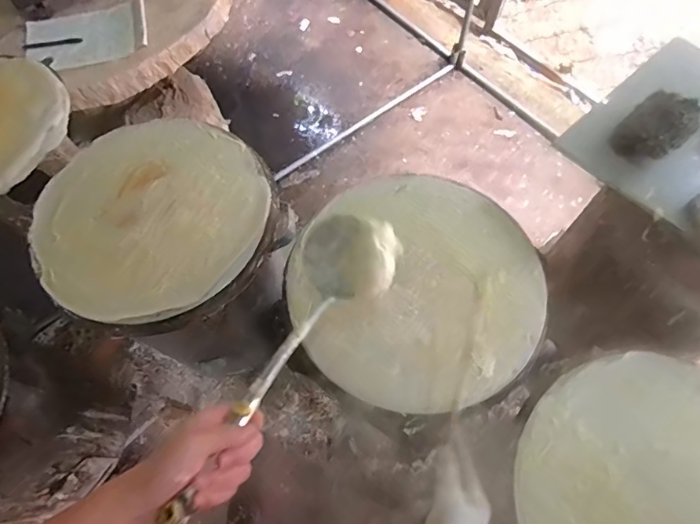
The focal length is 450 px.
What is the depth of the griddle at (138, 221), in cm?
77.7
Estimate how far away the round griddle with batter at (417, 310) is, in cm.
69.5
